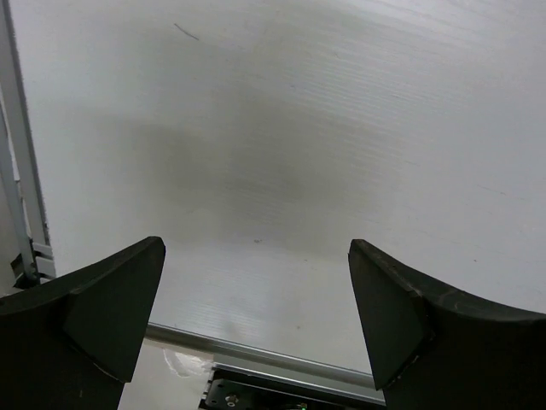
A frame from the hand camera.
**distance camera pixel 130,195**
22.5 cm

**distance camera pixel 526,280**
23.6 cm

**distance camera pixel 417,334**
8.0 cm

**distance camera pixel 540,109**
16.7 cm

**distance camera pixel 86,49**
17.1 cm

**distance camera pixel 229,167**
20.5 cm

